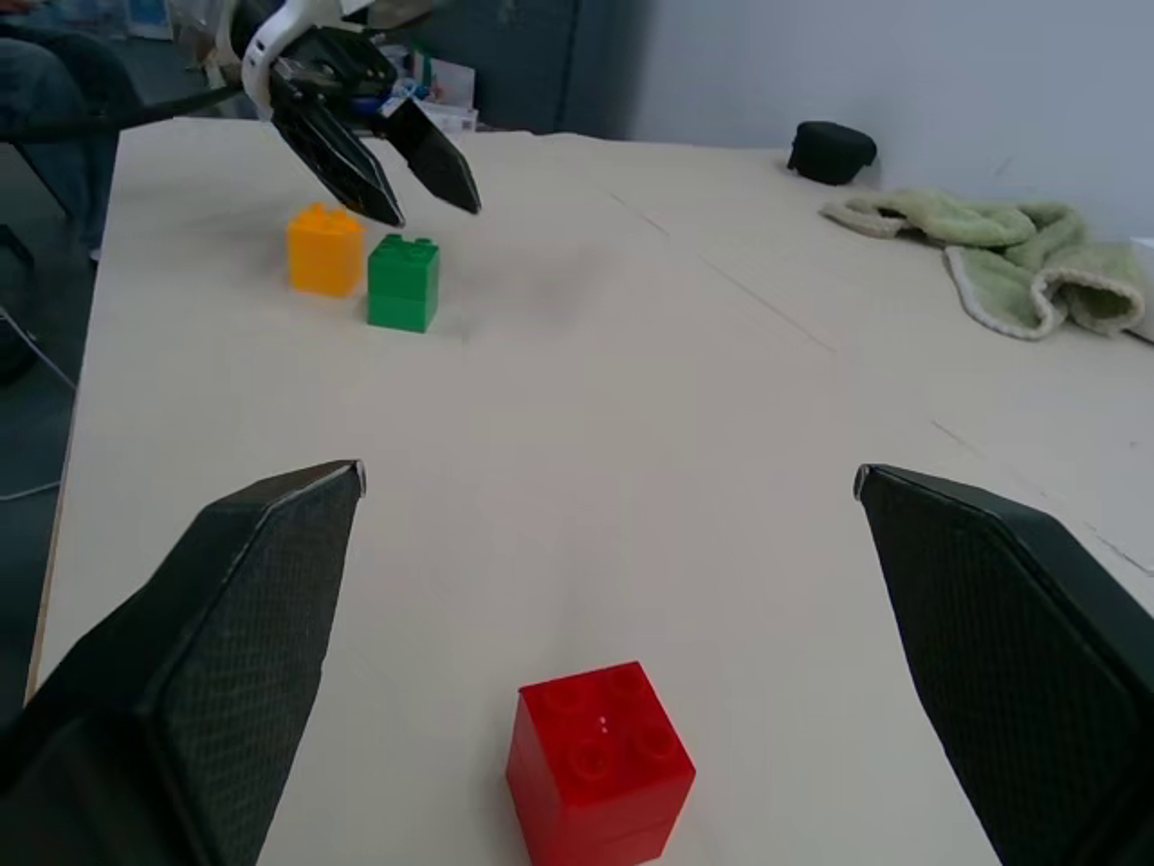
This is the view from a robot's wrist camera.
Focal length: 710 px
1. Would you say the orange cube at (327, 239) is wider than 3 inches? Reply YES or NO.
NO
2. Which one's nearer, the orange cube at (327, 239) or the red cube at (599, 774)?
The red cube
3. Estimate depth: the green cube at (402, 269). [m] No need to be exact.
0.34 meters
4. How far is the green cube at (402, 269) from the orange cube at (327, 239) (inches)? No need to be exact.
2 inches
